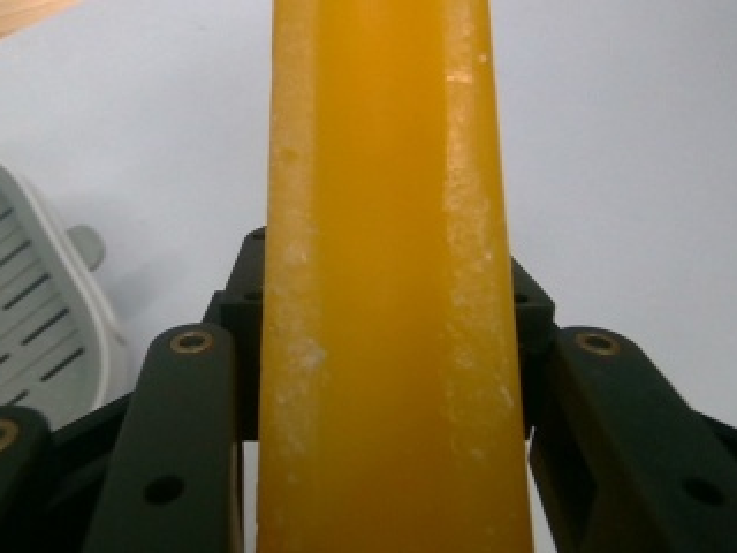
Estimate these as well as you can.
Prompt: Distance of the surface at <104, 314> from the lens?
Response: 17.5 centimeters

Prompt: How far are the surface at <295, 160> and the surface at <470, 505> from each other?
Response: 5.6 centimeters

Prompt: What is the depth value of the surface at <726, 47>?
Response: 31.2 centimeters

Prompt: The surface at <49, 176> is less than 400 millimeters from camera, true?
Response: Yes

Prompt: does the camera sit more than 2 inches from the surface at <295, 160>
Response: Yes

